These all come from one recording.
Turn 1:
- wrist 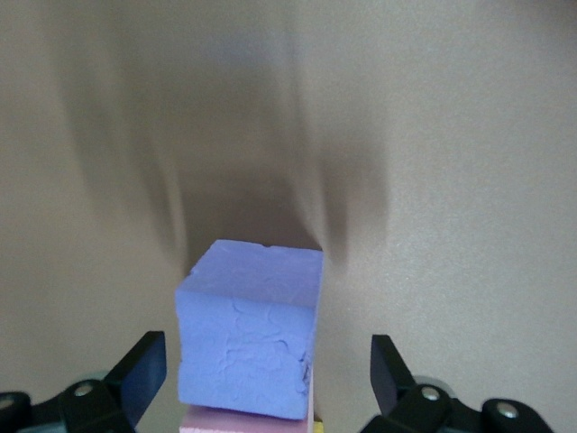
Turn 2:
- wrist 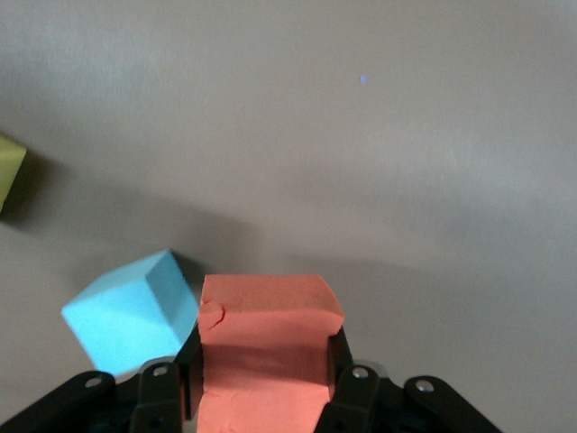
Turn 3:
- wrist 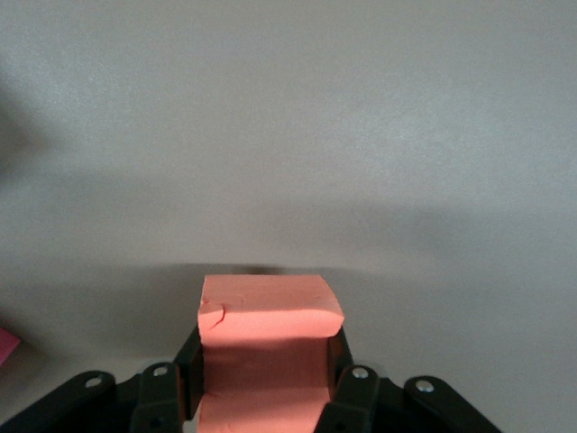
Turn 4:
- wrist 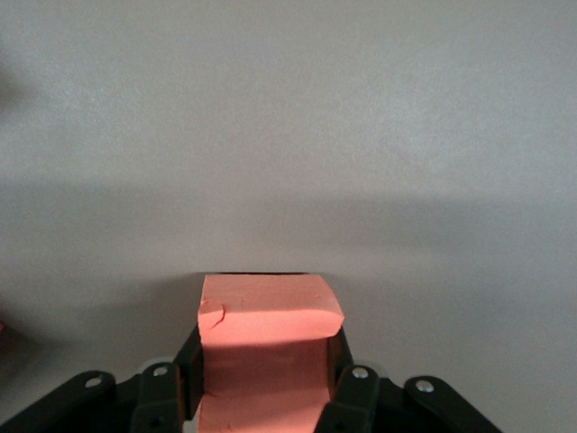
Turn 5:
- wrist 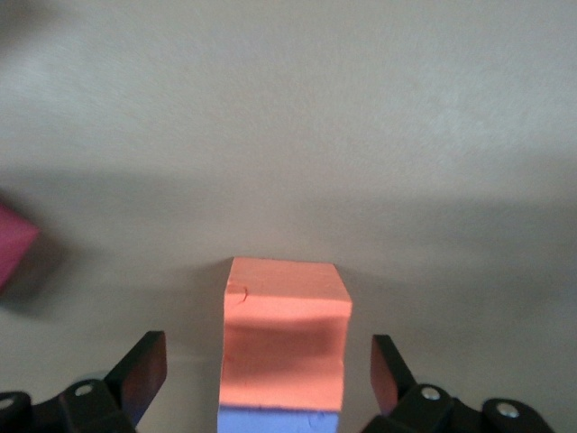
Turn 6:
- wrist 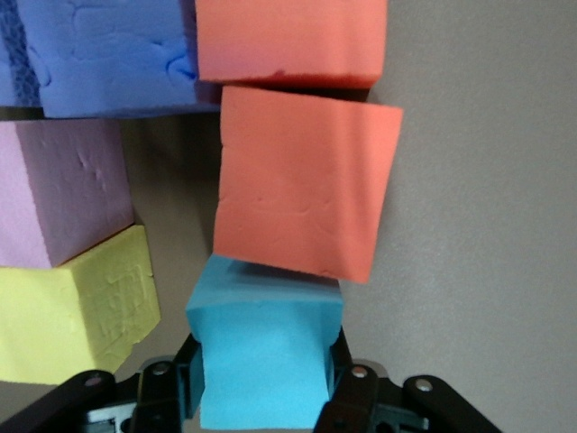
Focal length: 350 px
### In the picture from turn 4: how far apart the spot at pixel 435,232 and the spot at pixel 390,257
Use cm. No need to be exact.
3

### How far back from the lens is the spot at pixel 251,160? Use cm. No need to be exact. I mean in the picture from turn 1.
18

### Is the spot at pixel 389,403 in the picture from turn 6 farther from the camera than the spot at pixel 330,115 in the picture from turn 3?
no

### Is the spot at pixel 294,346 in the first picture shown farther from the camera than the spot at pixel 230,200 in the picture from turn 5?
no

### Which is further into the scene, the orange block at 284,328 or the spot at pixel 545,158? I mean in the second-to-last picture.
spot at pixel 545,158

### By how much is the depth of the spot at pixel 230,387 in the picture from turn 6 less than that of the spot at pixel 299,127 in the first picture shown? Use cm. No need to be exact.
3

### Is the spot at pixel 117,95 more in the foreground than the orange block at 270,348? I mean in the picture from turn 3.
no

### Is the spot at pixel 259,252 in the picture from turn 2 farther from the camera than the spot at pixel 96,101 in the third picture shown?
yes

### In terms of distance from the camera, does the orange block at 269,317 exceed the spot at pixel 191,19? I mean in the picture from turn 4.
no

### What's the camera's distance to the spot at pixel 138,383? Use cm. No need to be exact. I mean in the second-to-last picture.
12

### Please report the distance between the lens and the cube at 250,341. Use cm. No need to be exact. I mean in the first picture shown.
14

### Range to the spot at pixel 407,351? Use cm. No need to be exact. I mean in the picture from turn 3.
26

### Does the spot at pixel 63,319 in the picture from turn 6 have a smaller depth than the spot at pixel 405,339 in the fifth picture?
yes

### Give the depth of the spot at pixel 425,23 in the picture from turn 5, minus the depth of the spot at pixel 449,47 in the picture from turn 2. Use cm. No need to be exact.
-6

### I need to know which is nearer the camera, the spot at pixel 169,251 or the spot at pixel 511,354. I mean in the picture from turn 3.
spot at pixel 169,251

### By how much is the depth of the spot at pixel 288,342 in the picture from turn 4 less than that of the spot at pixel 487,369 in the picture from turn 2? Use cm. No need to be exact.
19

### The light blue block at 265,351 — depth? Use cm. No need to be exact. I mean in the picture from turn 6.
13

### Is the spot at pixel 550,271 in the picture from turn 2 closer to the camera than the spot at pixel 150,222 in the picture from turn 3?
no

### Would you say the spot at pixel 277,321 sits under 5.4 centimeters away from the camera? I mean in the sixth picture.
no

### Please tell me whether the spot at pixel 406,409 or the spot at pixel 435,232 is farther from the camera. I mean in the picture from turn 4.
spot at pixel 435,232

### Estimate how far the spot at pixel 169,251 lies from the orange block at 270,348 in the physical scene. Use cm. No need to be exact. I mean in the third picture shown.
11

